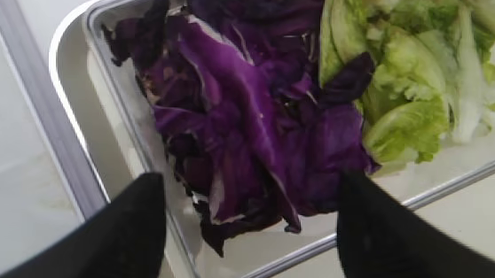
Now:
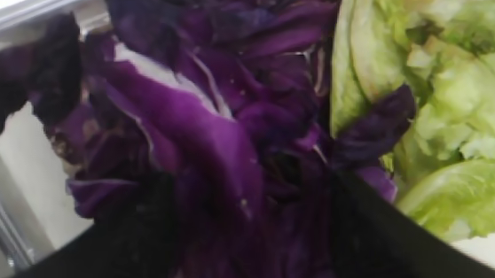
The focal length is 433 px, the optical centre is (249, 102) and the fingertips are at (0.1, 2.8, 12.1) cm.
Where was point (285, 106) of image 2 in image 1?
[287, 61]
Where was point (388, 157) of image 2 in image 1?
[359, 105]
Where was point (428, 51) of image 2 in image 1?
[379, 28]
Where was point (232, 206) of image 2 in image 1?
[253, 122]
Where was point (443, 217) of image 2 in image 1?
[397, 144]
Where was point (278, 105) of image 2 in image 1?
[283, 61]
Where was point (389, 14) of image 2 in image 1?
[355, 7]
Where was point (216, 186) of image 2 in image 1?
[243, 109]
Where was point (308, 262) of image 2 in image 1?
[305, 169]
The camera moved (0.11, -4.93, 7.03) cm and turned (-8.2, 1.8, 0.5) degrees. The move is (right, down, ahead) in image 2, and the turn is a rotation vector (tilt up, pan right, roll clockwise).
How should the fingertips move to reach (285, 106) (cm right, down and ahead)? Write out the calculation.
In image 1: (287, 61)
Lens distortion: small
With the camera's turn undone = (287, 61) rotated by (8.2, -1.8, -0.5) degrees = (273, -3)
Parallax in y = -3 − 106 = -109 px
Pixels from centre = -3 − 102 = -105 px
Depth = (focal length × move down − pixels from centre × move ahead) ÷ parallax = (433 × (-4.93) − (-105) × 7.03) ÷ (-109) = (-2134.69 − (-738.15)) ÷ (-109) = -1396.54 ÷ (-109) = 12.8 cm
Right of the camera = (x − centre x) × depth ÷ focal length = (285 − 249) × 12.8 ÷ 433 = 1.1 cm
Down from the camera = (y − centre y) × depth ÷ focal length = (106 − 102) × 12.8 ÷ 433 = 0.1 cm
From the fingertips = (right, down, depth) − fingertips = (1.1, 0.1, 12.8) − (0.1, 2.8, 12.1) = (1.0, -2.7, 0.7) cm
Would closing now pinch that exact spot? no
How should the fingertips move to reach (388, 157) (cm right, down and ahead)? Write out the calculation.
In image 1: (359, 105)
Lens distortion: small
With the camera's turn undone = (359, 105) rotated by (8.2, -1.8, -0.5) degrees = (345, 42)
Parallax in y = 42 − 157 = -115 px
Pixels from centre = 42 − 102 = -60 px
Depth = (focal length × move down − pixels from centre × move ahead) ÷ parallax = (433 × (-4.93) − (-60) × 7.03) ÷ (-115) = (-2134.69 − (-421.8)) ÷ (-115) = -1712.89 ÷ (-115) = 14.9 cm
Right of the camera = (x − centre x) × depth ÷ focal length = (388 − 249) × 14.9 ÷ 433 = 4.8 cm
Down from the camera = (y − centre y) × depth ÷ focal length = (157 − 102) × 14.9 ÷ 433 = 1.9 cm
From the fingertips = (right, down, depth) − fingertips = (4.8, 1.9, 14.9) − (0.1, 2.8, 12.1) = (4.7, -0.9, 2.8) cm
Would closing now pinch that exact spot? no
